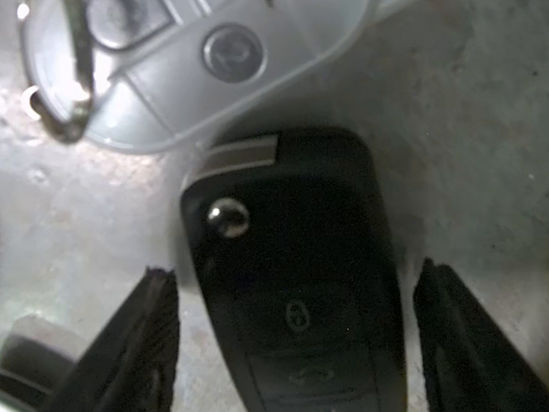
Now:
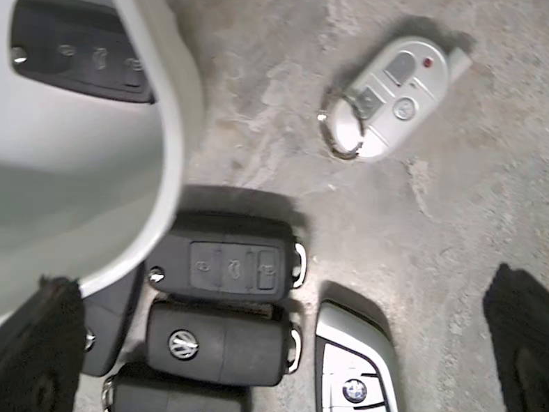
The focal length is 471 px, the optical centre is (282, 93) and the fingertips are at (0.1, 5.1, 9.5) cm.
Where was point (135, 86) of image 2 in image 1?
out of view
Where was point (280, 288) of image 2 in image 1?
out of view
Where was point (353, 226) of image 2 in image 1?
[81, 254]
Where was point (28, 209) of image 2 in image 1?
out of view
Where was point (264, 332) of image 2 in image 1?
out of view
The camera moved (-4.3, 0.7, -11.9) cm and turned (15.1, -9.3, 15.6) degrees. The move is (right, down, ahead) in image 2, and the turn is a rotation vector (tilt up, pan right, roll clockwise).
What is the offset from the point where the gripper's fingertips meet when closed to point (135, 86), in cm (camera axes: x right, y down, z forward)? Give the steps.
Match in image 1: out of view, so can't triangulate
Depth ≈ 18.5 cm
Right of the camera = (x - centre x) * depth / focal length = (135 - 282) * 18.5 / 471 = -5.8 cm
Down from the camera = (y - centre y) * depth / focal length = (86 - 93) * 18.5 / 471 = -0.3 cm
From the fingertips = (right, down, depth) - fingertips = (-5.8, -0.3, 18.5) - (0.1, 5.1, 9.5) = (-5.9, -5.4, 9.0) cm
Between the fingers? no
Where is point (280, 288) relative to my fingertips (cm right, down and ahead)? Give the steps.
Match in image 1: out of view, so can't triangulate
Depth ≈ 19.4 cm
Right of the camera ≈ -0.1 cm
Down from the camera ≈ 7.5 cm
From the fingertips = (right, down, depth) - fingertips = (-0.1, 7.5, 19.4) - (0.1, 5.1, 9.5) = (-0.2, 2.4, 9.9) cm
Between the fingers? no
